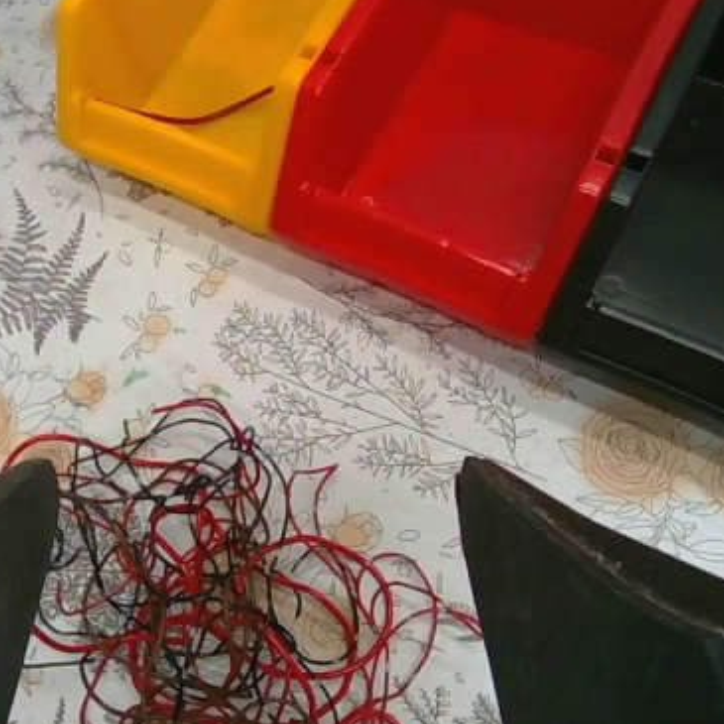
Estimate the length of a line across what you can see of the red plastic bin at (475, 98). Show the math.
Physical size: about 12.1 cm
Opposite edges: (355, 5), (632, 138)
Apparent size = sqrt((632 - 355)^2 + (138 - 5)^2) = 307 px
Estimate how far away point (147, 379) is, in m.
0.36
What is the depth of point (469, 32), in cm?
39.2
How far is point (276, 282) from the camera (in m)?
0.37
